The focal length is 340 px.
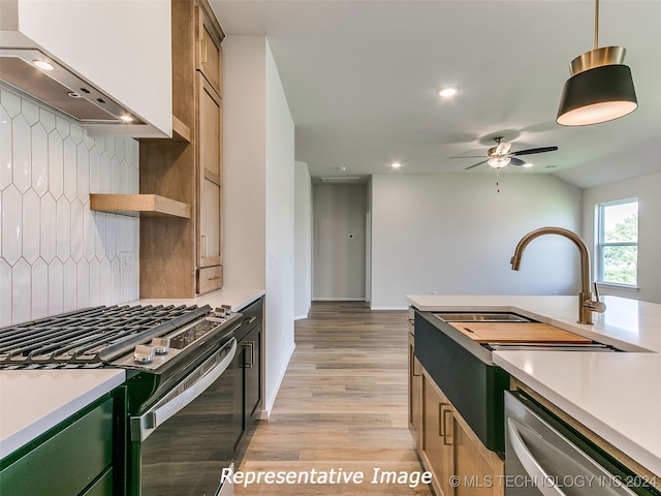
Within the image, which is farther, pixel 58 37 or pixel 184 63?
pixel 184 63

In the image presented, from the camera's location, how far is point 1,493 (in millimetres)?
501

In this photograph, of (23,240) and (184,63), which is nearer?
(23,240)

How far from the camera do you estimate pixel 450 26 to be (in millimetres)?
2254

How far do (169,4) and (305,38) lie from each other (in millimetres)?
1045

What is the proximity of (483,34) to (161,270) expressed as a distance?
2.63 m

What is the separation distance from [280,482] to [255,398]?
462 mm

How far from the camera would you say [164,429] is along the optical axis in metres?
0.91

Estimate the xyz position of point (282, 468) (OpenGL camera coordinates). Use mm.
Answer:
(-261, -1197, -1849)

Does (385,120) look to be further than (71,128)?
Yes

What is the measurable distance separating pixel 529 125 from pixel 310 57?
2906mm

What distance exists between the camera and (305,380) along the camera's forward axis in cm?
305

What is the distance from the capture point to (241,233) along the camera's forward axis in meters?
2.40

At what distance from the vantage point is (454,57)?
2.62 meters

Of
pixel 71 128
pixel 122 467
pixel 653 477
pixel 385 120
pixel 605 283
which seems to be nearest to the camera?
pixel 653 477

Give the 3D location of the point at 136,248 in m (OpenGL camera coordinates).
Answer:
(-1.14, 0.00, -2.01)

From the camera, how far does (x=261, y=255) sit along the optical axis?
2.40 meters

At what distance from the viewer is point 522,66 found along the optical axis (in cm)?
275

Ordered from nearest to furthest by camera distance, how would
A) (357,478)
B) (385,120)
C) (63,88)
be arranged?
(63,88), (357,478), (385,120)

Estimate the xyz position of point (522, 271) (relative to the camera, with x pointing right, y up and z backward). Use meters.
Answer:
(3.78, -0.46, -6.72)

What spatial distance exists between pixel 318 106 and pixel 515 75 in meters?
1.82

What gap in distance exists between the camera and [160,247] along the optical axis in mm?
2041

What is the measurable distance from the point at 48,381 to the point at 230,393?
892 millimetres
